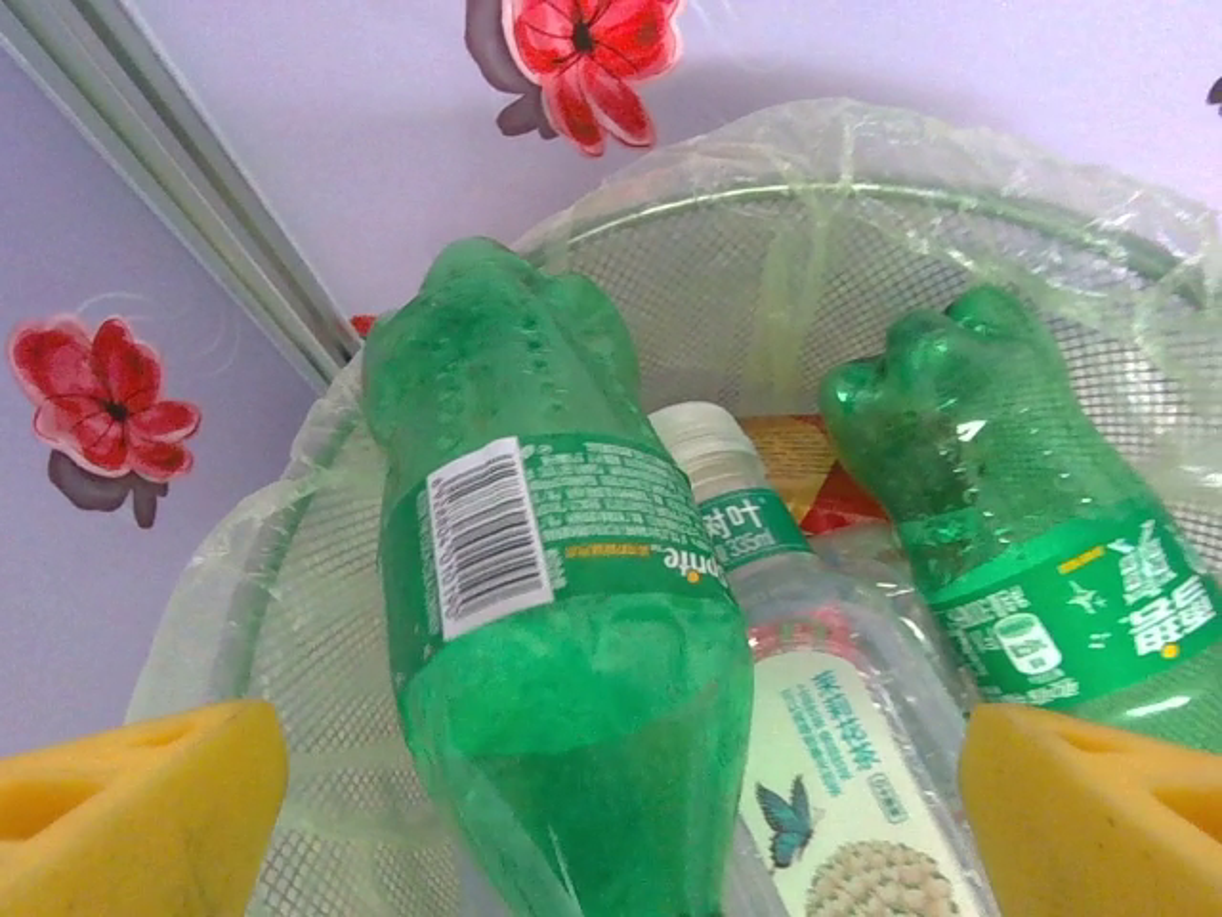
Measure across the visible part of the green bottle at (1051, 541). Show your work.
Real size ≈ 5.7 cm
Opposite edges: (938, 617), (1143, 480)
Size in pixels = √((1143 - 938)² + (617 - 480)²) = 247 px
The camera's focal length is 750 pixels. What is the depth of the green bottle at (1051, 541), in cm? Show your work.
Depth = focal length × real size / size in pixels = 750 × 5.7 / 247 = 17.3 cm
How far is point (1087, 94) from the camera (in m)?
0.297
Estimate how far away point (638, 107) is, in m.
0.327
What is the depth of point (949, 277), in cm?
20.7
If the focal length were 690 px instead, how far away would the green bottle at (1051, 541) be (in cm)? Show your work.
Depth = focal length × real size / size in pixels = 690 × 5.7 / 247 = 15.9 cm
